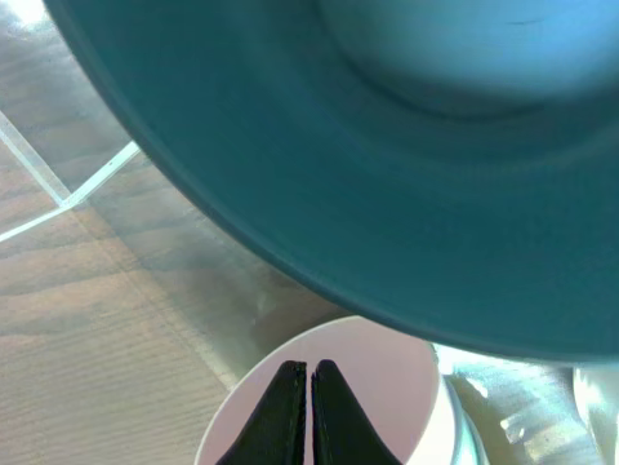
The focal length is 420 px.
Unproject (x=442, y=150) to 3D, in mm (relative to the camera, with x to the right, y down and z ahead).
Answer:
(45, -28, 143)

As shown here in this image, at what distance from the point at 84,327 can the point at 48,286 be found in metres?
0.023

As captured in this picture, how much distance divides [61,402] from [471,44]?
0.219 m

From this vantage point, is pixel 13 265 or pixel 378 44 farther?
pixel 13 265

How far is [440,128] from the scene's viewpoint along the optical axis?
14.5cm

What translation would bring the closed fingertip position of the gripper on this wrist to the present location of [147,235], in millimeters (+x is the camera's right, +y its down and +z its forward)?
(-61, -33, 69)

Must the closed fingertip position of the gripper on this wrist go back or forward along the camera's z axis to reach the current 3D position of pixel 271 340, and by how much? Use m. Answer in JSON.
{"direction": "forward", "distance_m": 0.076}

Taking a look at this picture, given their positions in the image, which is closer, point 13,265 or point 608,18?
point 608,18

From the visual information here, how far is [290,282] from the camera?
0.543ft

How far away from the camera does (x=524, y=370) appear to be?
16.9 centimetres

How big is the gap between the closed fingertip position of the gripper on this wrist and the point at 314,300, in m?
0.072

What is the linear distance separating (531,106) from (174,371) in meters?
0.171

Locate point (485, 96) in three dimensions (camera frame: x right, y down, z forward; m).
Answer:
(0.060, -0.046, 0.143)

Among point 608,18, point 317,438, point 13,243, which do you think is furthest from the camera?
point 13,243

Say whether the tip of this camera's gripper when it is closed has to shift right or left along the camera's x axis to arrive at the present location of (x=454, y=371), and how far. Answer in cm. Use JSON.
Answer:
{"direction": "right", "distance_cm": 6.2}

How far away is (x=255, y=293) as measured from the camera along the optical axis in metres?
0.167

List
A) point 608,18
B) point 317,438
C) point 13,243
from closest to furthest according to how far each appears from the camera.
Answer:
1. point 317,438
2. point 608,18
3. point 13,243

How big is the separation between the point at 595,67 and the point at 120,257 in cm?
18.3

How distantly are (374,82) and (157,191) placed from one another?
0.089 m

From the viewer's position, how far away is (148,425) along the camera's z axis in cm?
18.4

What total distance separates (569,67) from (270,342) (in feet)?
0.478

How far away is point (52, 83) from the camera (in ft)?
0.499

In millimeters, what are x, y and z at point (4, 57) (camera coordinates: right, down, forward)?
(-113, -65, 151)

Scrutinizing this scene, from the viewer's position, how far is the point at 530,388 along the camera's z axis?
6.71 inches

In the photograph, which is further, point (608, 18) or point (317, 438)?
point (608, 18)

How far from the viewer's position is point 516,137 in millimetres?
144

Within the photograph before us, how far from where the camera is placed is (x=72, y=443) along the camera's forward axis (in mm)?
188
